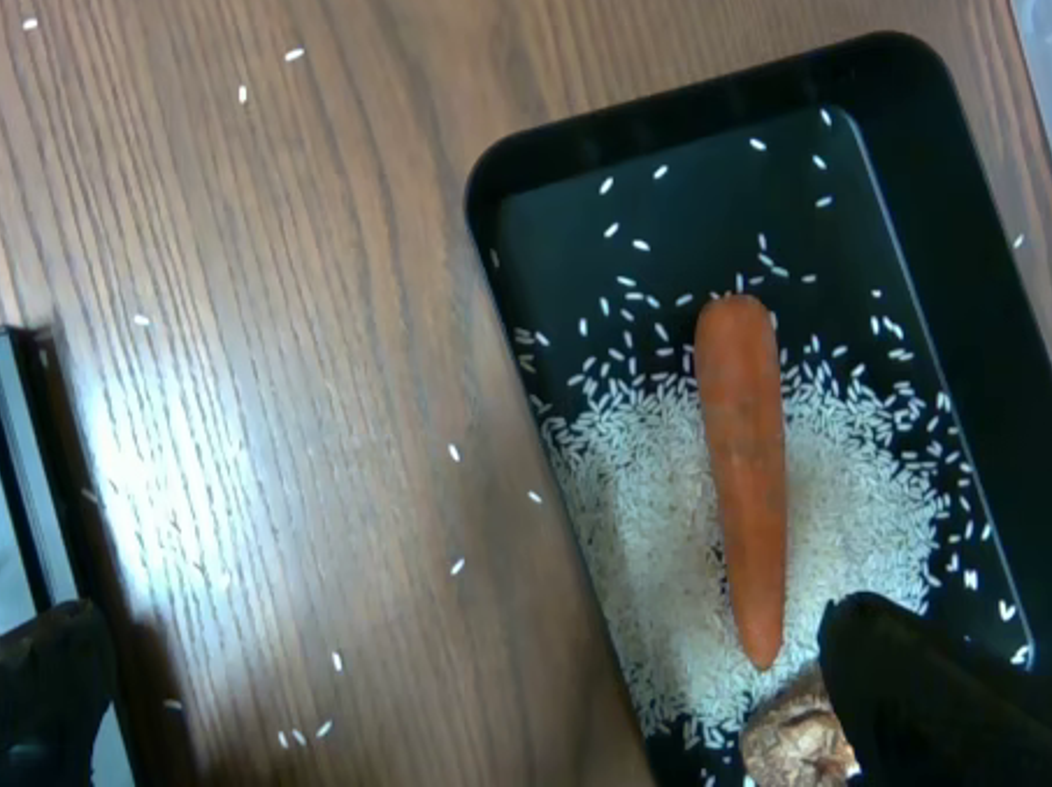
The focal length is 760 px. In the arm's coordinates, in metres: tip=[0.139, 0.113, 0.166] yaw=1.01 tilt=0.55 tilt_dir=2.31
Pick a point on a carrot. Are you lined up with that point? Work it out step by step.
Carrot: pixel (741, 474)
Spot straight below the gripper: (383, 498)
Error right in the picture: about 0.121 m
Error up in the picture: about 0.011 m
Picture right, in the arm's axes = (cos(yaw), sin(yaw)) = (cos(1.01), sin(1.01)) = (0.532, 0.847)
Picture up, in the arm's axes = (-sin(yaw), cos(yaw)) = (-0.847, 0.532)
Move = error right * picture right + error up * picture up = 0.121 * (0.532, 0.847) + 0.011 * (-0.847, 0.532) = (0.055, 0.108) m
New position = tip + move = (0.139, 0.113) + (0.055, 0.108) = (0.194, 0.221) m
Length of the move = sqrt(0.055^2 + 0.108^2) = 0.121 m
Lined up (within 0.02 m)? 0.121 >= 0.02, so no
